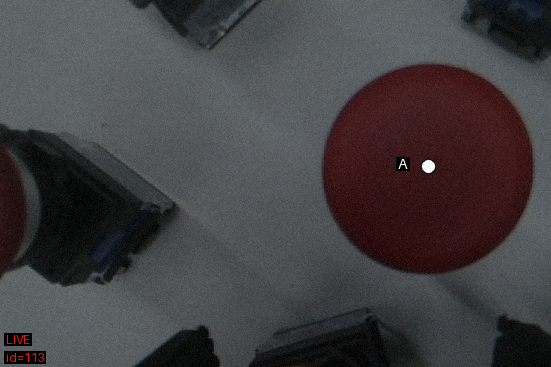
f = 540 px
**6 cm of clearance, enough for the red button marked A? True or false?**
true

